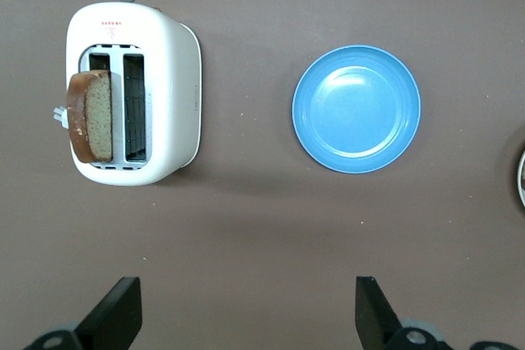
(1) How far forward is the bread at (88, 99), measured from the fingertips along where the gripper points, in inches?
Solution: Looks like 9.0 inches.
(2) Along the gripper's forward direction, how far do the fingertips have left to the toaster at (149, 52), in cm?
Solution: The toaster at (149, 52) is 27.7 centimetres ahead.
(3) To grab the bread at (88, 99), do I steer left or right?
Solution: From what I can see, left.
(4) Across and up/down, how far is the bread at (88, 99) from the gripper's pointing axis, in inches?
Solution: Go 7.3 inches left and 3.6 inches up.
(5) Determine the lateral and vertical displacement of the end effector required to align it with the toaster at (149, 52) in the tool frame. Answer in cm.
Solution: You'd move 13.5 centimetres left and 14.9 centimetres up.
